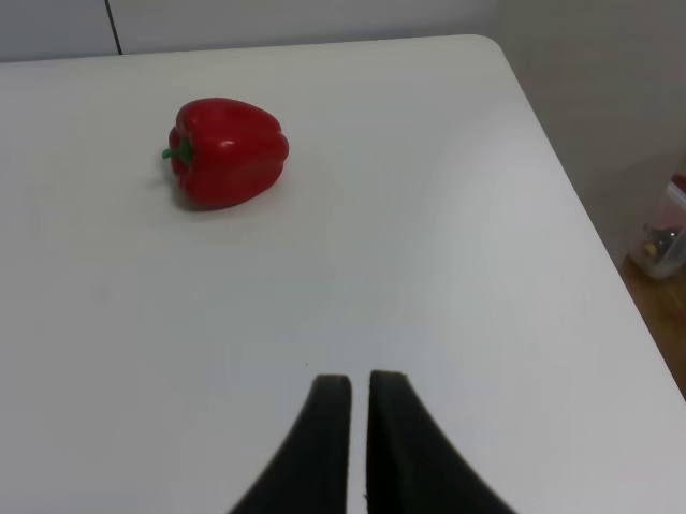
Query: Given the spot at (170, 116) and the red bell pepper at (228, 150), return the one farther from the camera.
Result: the spot at (170, 116)
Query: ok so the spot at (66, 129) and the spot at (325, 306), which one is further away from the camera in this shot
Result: the spot at (66, 129)
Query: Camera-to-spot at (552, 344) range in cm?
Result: 44.9 cm
